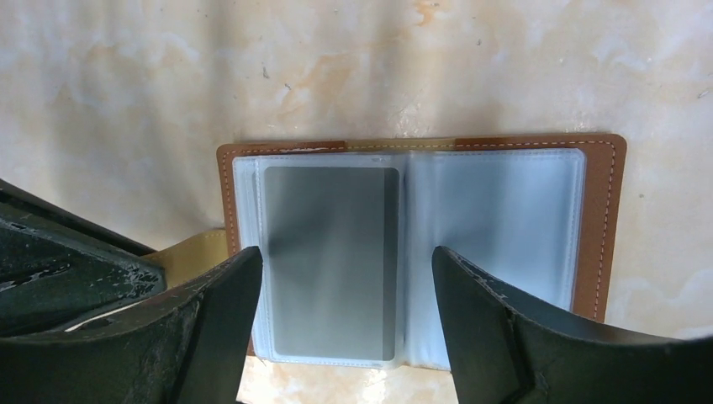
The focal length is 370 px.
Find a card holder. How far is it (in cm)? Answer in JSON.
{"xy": [347, 214], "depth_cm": 14.8}
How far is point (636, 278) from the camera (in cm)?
13.9
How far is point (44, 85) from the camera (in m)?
0.185
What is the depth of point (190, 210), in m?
0.181
